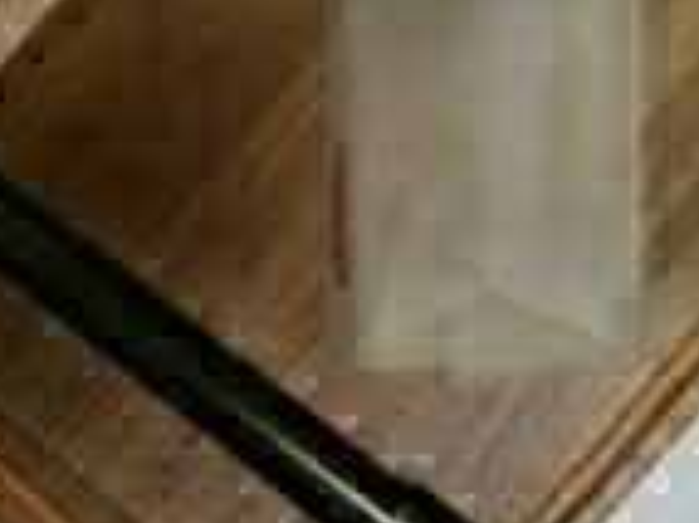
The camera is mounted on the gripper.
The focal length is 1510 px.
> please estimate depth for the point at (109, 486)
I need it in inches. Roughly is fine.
18 inches.
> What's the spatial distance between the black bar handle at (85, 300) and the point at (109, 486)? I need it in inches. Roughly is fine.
4 inches.
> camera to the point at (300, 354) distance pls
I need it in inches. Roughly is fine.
18 inches.
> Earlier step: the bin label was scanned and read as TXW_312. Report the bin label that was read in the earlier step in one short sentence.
The bin label was TXW_312.
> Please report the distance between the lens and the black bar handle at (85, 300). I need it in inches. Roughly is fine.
15 inches.
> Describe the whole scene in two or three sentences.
A pale, translucent-looking packet with folds at its lower end lies on a brown wood-grain surface. A long black bar crosses the lower left diagonally, and a lighter wooden edge runs along the lower right. The image is blurry and blocky.
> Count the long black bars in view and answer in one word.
One
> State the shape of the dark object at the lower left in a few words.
Long, straight and narrow
